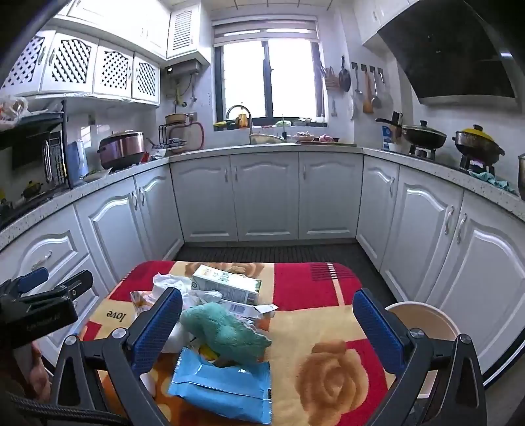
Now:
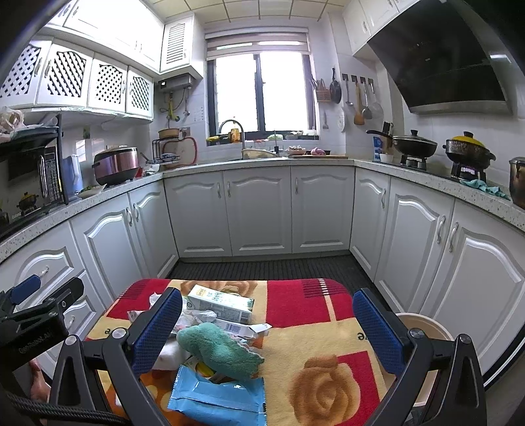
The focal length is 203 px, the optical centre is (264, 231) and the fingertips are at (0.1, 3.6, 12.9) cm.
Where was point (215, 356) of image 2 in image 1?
[219, 338]
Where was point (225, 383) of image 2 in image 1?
[229, 367]
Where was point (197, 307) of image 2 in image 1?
[201, 288]
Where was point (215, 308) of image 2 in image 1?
[221, 289]
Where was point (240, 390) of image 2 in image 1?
[244, 375]
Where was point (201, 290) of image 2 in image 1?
[206, 270]
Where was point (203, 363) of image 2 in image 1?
[207, 345]
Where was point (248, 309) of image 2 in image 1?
[255, 290]
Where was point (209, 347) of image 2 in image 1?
[213, 328]
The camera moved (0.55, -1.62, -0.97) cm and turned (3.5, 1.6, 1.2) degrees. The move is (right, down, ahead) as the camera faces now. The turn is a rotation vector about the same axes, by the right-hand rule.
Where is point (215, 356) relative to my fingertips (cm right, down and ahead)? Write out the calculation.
Same point in image 1: (219, 338)
Lens distortion: too large to triangulate
Depth: about 22.5 cm
Right of the camera: about -6.5 cm
Down from the camera: about 16.5 cm
Offset = (right, down, depth) - fingertips = (-6.5, 16.5, 22.5) - (0.1, 3.6, 12.9) = (-6.6, 12.9, 9.6) cm
If I closed now, would that point be between the fingertips? no
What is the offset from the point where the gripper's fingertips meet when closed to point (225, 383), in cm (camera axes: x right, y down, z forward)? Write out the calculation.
Same point in image 1: (229, 367)
Lens distortion: too large to triangulate
Depth: about 21.5 cm
Right of the camera: about -5.3 cm
Down from the camera: about 20.6 cm
Offset = (right, down, depth) - fingertips = (-5.3, 20.6, 21.5) - (0.1, 3.6, 12.9) = (-5.4, 17.0, 8.6) cm
If I closed now, would that point be between the fingertips? no
